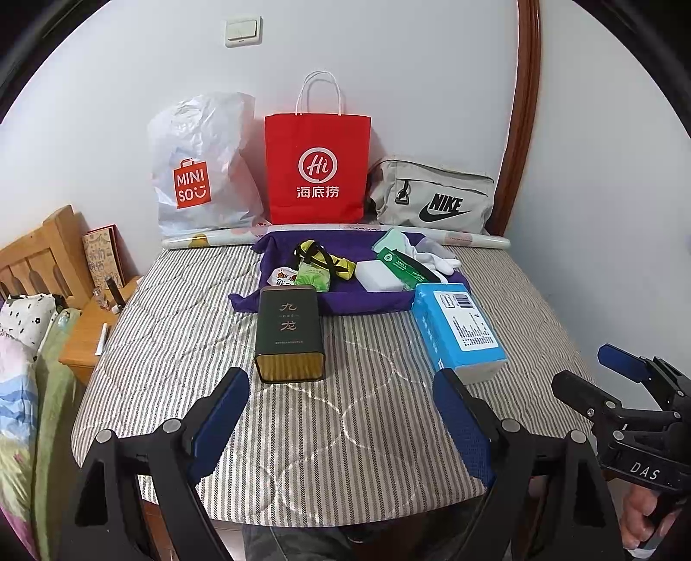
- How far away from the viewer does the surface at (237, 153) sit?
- About 46.4 centimeters.
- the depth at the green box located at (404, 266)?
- Estimated at 48.3 centimeters.
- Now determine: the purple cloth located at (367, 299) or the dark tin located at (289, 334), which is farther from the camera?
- My answer is the purple cloth.
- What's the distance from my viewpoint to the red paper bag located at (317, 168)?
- The depth is 53.6 centimeters.
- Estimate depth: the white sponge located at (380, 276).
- Looks like 44.0 centimeters.
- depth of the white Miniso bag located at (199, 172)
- Roughly 44.2 centimeters from the viewpoint.
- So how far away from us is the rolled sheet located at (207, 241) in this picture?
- Maybe 52.4 centimeters.
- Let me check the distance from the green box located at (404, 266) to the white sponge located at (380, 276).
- About 7.1 centimeters.
